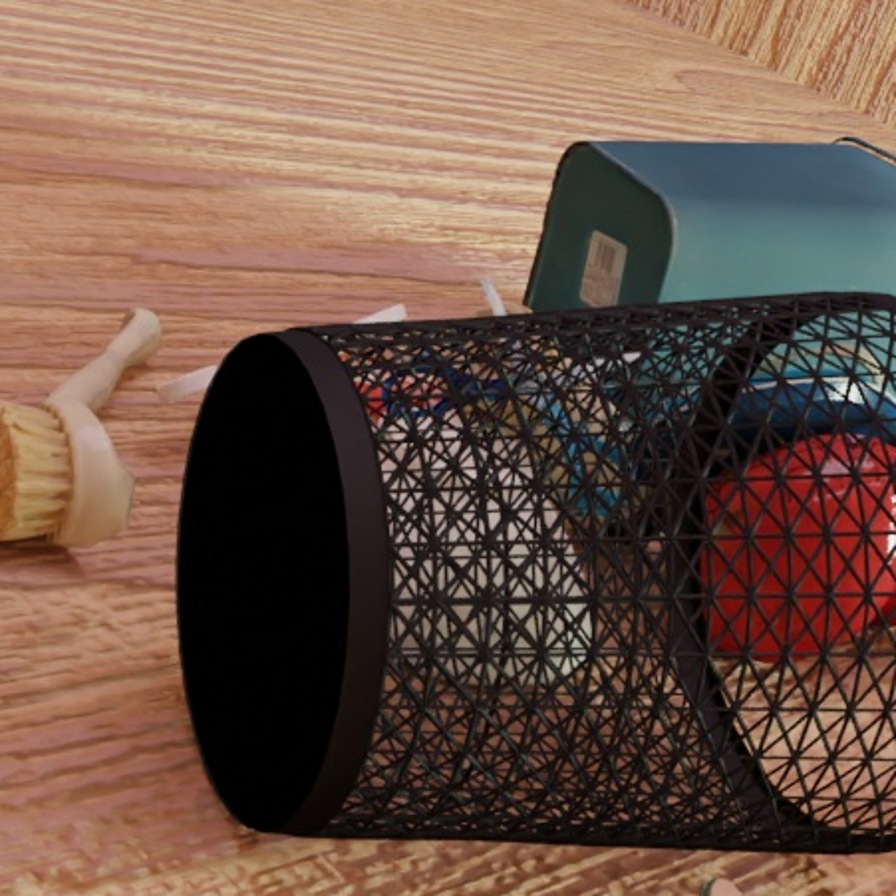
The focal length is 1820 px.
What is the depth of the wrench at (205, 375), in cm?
95.5
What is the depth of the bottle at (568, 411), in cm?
89.2
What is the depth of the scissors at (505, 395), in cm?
79.8
